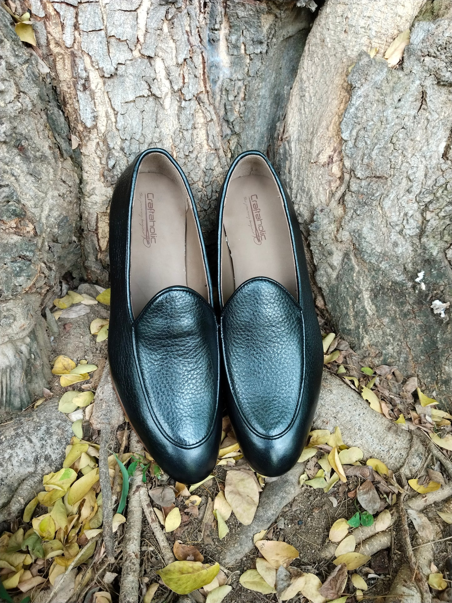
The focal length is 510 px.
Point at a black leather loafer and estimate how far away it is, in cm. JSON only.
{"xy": [164, 318], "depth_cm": 41.8}
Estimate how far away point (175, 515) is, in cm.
41.0
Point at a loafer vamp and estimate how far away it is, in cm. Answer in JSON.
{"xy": [264, 355], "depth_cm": 43.0}
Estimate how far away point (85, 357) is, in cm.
49.2
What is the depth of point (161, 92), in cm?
46.6
